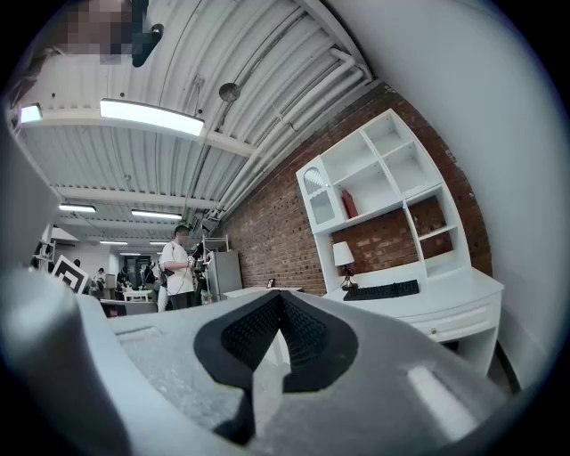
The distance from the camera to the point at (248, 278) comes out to 2.49 m.
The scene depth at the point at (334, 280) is 1.10 m.
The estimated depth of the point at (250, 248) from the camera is 2.46 m.
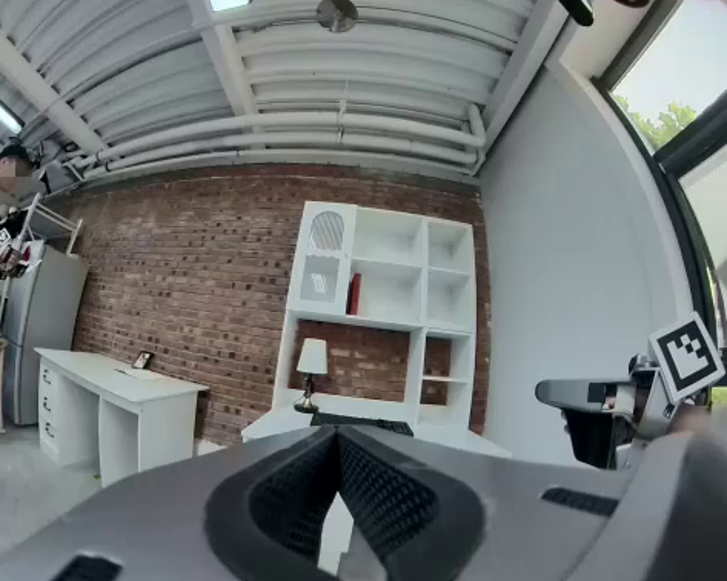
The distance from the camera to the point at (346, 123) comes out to 1.36 m.
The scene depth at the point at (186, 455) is 0.93 m.
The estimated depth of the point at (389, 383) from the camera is 1.37 m.
